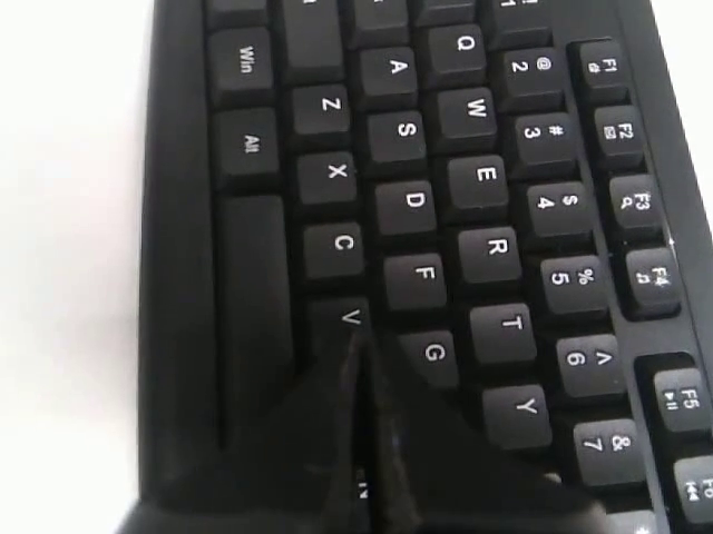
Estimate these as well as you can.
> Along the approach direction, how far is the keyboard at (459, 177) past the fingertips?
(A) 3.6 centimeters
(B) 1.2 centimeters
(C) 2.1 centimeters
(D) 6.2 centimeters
A
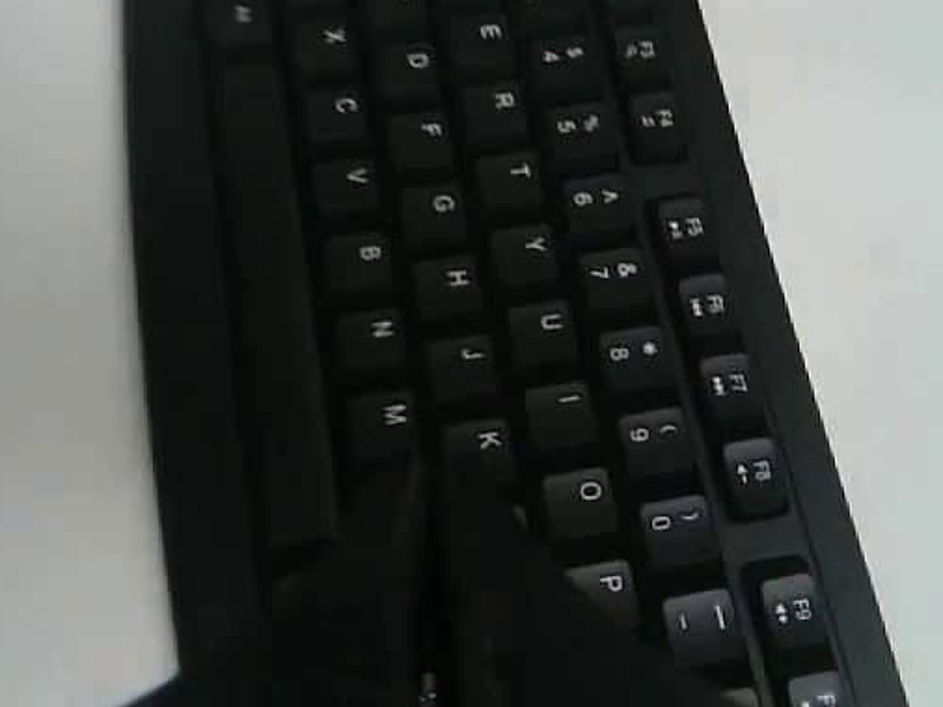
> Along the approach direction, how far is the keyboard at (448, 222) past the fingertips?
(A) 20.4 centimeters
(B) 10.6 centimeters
B
